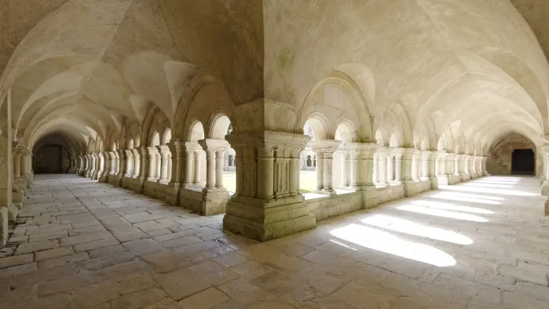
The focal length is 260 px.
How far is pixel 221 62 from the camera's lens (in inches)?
184

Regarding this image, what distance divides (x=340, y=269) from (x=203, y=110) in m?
4.78

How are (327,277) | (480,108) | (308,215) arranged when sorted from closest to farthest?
(327,277), (308,215), (480,108)

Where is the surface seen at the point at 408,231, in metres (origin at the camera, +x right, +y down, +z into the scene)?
(2.28, 1.30, 4.49)

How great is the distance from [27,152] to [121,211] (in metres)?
9.06

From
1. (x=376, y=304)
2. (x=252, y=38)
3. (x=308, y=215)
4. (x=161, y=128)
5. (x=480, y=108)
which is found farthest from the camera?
(x=480, y=108)

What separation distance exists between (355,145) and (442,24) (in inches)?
119

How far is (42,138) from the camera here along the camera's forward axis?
912 inches

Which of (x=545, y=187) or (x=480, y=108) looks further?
(x=480, y=108)

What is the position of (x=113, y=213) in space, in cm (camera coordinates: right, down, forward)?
(-355, 131, 586)

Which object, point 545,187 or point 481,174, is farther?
point 481,174

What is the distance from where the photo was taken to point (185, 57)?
17.0 ft

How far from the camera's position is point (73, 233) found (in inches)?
169

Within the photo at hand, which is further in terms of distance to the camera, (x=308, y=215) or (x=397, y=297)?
(x=308, y=215)

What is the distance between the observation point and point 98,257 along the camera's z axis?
3221mm

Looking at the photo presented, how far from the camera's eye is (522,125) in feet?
49.6

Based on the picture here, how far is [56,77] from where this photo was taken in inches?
271

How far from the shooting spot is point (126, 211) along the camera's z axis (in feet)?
19.8

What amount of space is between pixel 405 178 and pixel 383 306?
7603 millimetres

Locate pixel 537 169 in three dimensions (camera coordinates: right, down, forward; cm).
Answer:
(1893, 104, 1902)

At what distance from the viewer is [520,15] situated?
3264mm

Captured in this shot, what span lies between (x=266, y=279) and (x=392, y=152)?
7.44 metres

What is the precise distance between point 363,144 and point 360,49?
7.82ft
